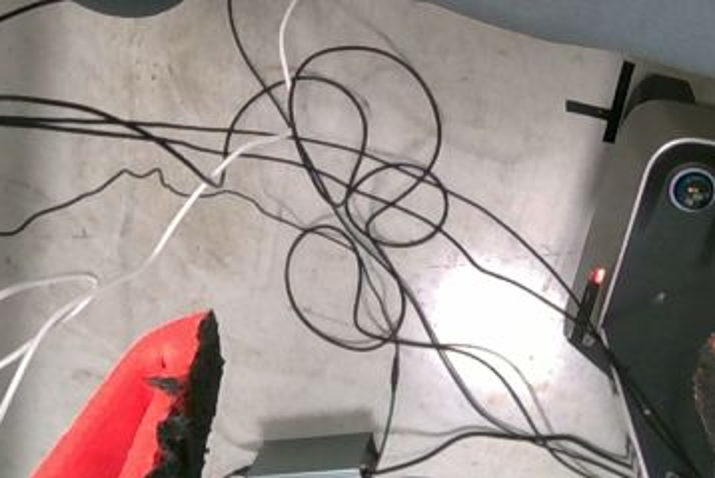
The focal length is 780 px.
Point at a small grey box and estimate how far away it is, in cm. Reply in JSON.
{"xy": [306, 465], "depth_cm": 136.0}
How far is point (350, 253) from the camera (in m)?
1.300
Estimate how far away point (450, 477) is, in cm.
140.6
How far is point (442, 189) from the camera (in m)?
1.233
